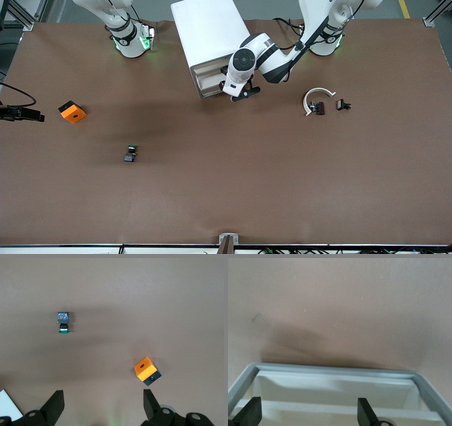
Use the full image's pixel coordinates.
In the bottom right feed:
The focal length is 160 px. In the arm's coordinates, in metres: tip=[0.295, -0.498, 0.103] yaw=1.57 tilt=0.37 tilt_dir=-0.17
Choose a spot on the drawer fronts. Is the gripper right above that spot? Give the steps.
Drawer fronts: at (331, 408)
Spot straight below the gripper: (317, 352)
Error right in the picture ≈ 0.023 m
Error up in the picture ≈ -0.028 m
Picture right, in the arm's axes = (cos(yaw), sin(yaw)) = (cos(1.57), sin(1.57)) = (0.001, 1.000)
Picture up, in the arm's axes = (-sin(yaw), cos(yaw)) = (-1.000, 0.001)
Move = error right × picture right + error up × picture up = 0.023 × (0.001, 1.000) + (-0.028) × (-1.000, 0.001) = (0.028, 0.023) m
Target = tip + move = (0.295, -0.498) + (0.028, 0.023) = (0.323, -0.475) m
Length of the move = √(0.028² + 0.023²) = 0.036 m
Lined up (within 0.02 m)? 0.036 ≥ 0.02, so no
